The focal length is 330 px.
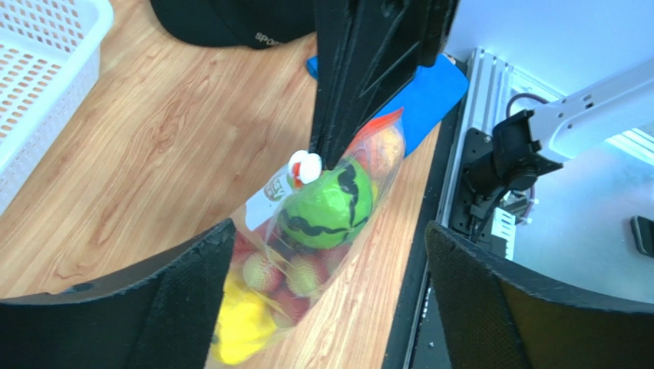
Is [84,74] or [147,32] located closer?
[84,74]

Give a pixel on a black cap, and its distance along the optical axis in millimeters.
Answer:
(230,23), 480 millimeters

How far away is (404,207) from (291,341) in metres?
0.242

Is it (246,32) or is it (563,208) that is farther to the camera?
(563,208)

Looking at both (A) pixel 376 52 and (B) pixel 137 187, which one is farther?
(B) pixel 137 187

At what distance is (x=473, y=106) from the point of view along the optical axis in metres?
0.616

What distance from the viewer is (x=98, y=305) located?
0.064 meters

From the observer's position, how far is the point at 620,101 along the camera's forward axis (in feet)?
1.080

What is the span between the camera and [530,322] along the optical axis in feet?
0.238

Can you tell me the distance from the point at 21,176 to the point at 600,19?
0.883 meters

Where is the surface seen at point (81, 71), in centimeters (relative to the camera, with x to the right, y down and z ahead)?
(-26.8, -12.5, 35.1)

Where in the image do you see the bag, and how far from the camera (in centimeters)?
(265, 254), 21.1 centimeters

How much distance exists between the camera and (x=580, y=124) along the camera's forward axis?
36.0 centimetres

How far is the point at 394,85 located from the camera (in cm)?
18.8

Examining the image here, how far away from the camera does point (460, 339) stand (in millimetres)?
111

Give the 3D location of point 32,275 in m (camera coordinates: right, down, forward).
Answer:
(-0.304, 0.089, 0.333)

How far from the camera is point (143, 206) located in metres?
0.387

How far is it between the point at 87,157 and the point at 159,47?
0.610ft

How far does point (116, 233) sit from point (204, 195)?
10.3cm
